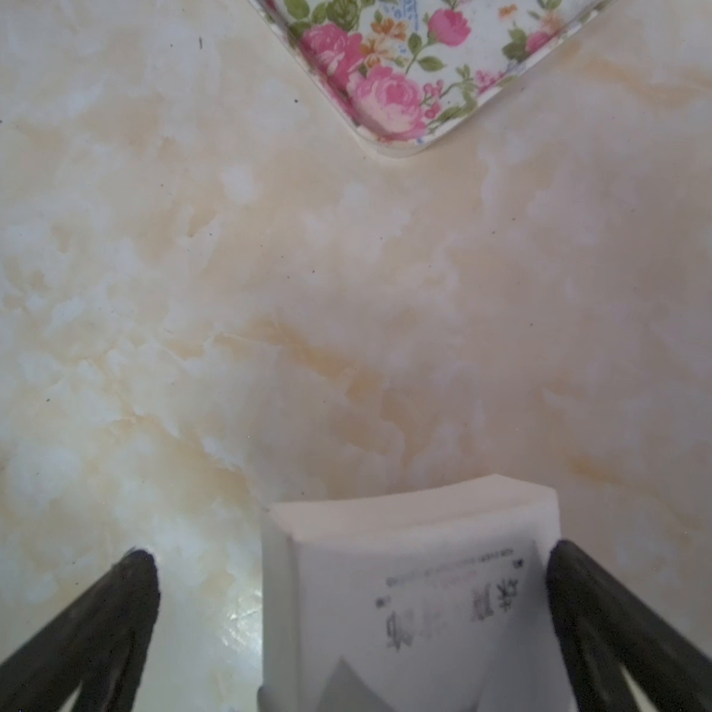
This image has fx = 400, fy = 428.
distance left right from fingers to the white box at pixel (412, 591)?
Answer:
About 12 mm to the right, I think.
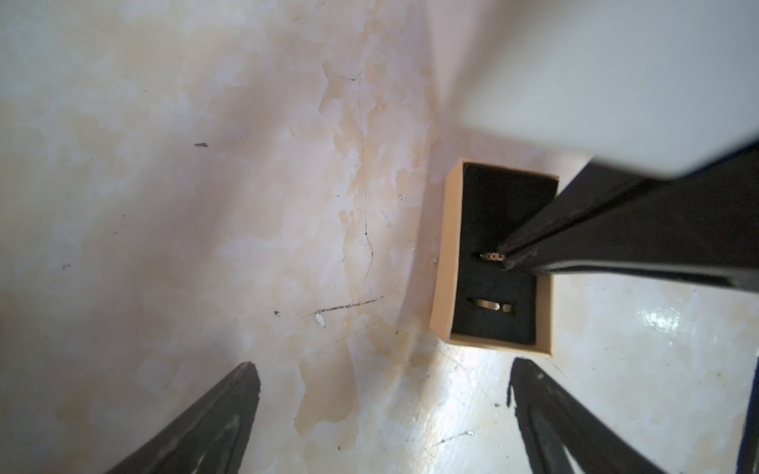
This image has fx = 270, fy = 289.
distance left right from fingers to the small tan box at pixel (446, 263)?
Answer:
About 31 mm to the right, I think.
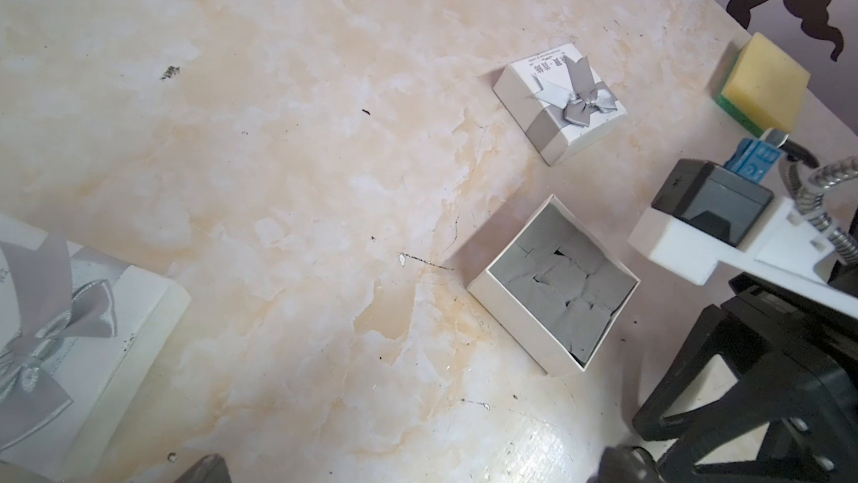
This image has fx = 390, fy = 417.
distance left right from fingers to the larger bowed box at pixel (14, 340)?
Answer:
About 142 mm to the left, I think.
